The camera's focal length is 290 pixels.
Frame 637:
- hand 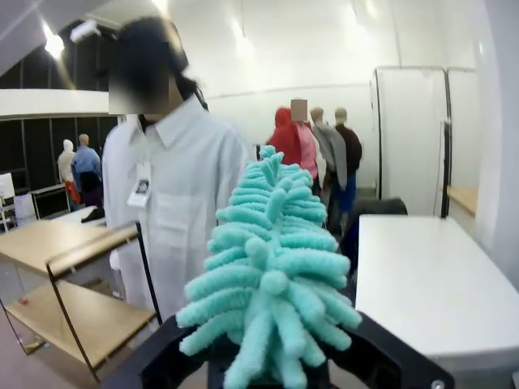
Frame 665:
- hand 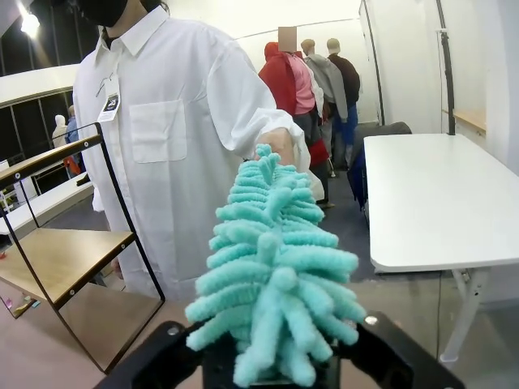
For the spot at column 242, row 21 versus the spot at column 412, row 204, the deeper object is the spot at column 242, row 21.
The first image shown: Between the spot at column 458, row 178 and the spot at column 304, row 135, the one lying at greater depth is the spot at column 458, row 178.
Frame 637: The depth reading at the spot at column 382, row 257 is 1.09 metres.
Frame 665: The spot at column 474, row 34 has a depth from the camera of 2.08 metres.
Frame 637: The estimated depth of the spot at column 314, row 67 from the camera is 5.25 metres.
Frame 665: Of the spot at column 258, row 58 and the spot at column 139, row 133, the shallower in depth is the spot at column 139, row 133.
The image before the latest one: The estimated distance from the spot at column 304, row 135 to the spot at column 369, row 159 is 3.48 metres.
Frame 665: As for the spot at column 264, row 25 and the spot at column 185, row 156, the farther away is the spot at column 264, row 25.
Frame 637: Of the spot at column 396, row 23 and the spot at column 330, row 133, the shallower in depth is the spot at column 330, row 133.
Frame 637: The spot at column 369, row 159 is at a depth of 5.34 metres.
